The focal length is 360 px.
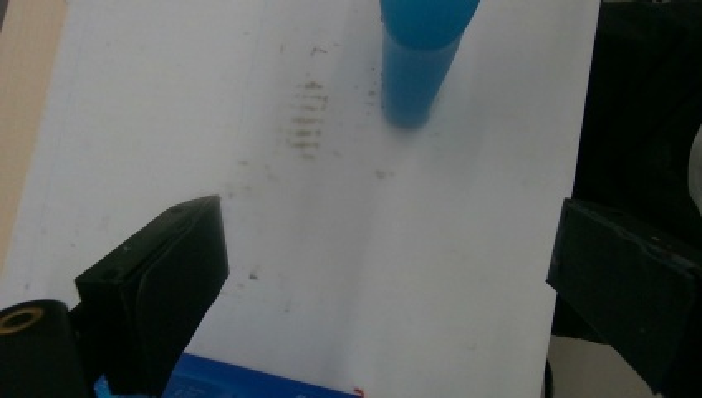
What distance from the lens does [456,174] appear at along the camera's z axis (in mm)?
312

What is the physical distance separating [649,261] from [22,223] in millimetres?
468

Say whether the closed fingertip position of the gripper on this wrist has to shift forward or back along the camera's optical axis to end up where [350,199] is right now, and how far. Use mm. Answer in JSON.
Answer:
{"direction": "forward", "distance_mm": 204}

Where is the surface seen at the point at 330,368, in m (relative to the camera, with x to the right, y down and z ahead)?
(-0.018, 0.145, 0.307)

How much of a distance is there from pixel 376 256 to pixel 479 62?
0.194 metres

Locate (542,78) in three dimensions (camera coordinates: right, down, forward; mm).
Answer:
(167, -105, 312)

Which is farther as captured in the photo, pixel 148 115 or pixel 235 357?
pixel 148 115

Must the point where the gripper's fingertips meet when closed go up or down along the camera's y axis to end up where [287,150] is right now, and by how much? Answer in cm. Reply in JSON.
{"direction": "up", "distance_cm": 5.2}

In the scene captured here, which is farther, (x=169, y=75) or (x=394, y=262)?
(x=169, y=75)

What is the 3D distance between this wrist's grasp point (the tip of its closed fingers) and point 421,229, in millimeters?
204

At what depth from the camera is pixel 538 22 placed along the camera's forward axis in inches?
12.46

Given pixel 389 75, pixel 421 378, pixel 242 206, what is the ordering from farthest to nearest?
pixel 242 206 > pixel 421 378 > pixel 389 75

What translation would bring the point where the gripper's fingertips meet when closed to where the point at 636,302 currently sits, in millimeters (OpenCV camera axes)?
(43, 12, -47)

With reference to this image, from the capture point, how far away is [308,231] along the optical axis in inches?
12.55

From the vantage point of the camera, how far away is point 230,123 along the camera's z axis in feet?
1.096

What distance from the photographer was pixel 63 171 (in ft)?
1.135

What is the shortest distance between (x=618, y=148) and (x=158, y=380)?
0.488 m

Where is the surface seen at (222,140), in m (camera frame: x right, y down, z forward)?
(-0.120, -0.055, 0.334)

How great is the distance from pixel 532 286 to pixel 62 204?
437 mm

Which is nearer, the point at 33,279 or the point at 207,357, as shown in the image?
the point at 207,357

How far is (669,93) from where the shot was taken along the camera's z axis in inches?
15.00

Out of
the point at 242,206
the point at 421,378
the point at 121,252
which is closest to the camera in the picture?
the point at 121,252

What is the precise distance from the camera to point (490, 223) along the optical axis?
0.306 meters

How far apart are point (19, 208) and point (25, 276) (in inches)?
2.63

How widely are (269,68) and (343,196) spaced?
5.49 inches

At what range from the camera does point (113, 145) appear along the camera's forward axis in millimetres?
343

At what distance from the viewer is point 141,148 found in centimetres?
34.0
